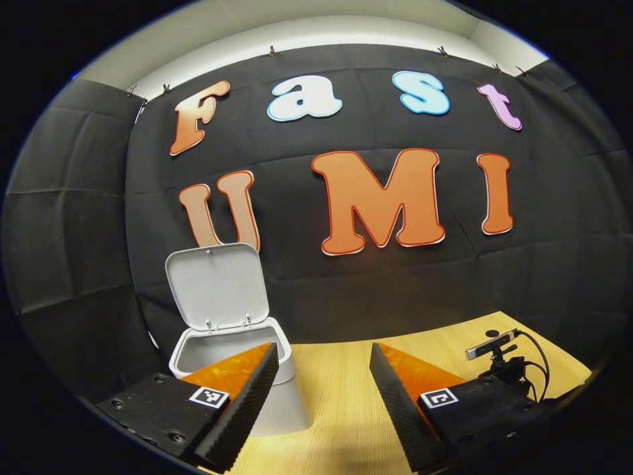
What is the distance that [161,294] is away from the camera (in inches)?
27.00

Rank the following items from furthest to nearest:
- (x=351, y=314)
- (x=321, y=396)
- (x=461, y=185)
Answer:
(x=351, y=314)
(x=461, y=185)
(x=321, y=396)

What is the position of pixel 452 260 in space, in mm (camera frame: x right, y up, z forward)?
(429, -80, 581)

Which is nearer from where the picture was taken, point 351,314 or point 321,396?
point 321,396

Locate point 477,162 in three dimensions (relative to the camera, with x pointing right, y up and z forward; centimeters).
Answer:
(50.2, 27.4, 50.4)

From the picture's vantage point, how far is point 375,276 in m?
0.626

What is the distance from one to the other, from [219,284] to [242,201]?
0.956ft

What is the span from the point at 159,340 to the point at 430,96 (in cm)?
152.1

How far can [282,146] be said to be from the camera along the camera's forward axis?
1.989ft

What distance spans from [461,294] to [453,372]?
308 mm

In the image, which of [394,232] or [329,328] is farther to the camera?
[329,328]

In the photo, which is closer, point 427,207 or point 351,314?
point 427,207

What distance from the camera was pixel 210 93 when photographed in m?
0.620

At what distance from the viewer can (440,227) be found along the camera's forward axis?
1.836 feet

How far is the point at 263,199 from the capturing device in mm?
635

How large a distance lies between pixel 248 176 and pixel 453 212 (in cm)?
61.1

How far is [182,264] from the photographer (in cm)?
38.3

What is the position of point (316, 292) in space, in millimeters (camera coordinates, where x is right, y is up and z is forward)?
(-1, -200, 666)

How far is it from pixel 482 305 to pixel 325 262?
2.024ft

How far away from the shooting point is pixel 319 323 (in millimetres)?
694

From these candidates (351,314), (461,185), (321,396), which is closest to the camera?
(321,396)

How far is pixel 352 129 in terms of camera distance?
0.563 meters

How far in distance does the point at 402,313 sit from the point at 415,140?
2.060ft
